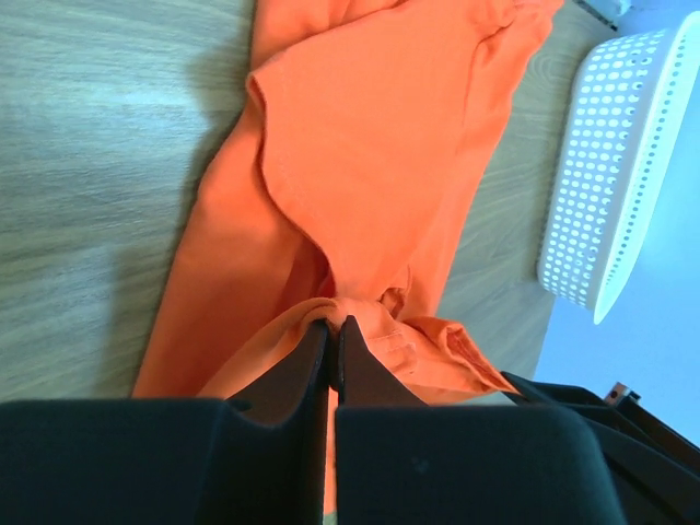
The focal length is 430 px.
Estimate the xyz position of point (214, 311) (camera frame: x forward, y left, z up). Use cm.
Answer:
(19.1, 6.2, -1.9)

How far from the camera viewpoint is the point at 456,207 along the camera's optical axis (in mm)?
324

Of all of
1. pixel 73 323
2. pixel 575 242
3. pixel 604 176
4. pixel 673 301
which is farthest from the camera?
pixel 673 301

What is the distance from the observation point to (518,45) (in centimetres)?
30.4

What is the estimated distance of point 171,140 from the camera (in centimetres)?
16.0

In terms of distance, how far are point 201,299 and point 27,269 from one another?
2.49 inches

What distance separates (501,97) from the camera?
0.316 m

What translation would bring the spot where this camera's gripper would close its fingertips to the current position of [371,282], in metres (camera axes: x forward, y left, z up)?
(0.106, -0.017, 0.008)

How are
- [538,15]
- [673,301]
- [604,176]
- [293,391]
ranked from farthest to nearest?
[673,301] → [604,176] → [538,15] → [293,391]

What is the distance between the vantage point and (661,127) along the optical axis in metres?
0.596

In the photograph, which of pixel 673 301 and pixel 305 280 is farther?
pixel 673 301

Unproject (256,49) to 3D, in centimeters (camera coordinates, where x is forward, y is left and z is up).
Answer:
(17.2, 3.9, 8.8)

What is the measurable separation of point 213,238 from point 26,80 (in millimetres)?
79

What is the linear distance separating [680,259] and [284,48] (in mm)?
696

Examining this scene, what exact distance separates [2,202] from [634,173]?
515mm

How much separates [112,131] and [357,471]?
15.3 centimetres

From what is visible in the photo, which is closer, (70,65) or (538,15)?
(70,65)

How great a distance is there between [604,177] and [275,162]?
0.418m

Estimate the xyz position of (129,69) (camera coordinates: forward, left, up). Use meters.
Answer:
(0.142, 0.075, 0.067)

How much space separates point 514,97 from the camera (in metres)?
0.368

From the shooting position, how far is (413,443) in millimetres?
32

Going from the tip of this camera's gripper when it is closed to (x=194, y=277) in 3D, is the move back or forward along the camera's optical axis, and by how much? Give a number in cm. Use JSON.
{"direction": "forward", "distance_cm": 3.0}

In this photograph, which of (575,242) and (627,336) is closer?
(575,242)

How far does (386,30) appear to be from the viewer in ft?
0.696

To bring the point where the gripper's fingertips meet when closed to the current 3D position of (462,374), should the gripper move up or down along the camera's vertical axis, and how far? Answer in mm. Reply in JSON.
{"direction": "down", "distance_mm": 51}

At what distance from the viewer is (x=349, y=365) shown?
95 millimetres

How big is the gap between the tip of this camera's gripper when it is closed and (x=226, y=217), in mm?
68
